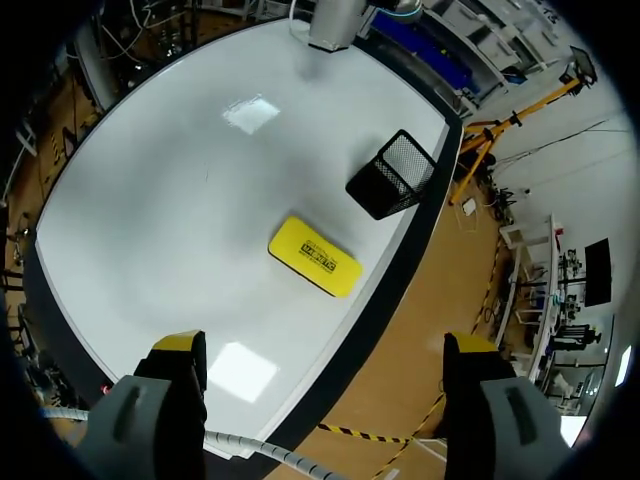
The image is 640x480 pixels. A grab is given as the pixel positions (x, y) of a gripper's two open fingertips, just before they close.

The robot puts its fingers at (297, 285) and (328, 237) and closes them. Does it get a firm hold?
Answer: Yes

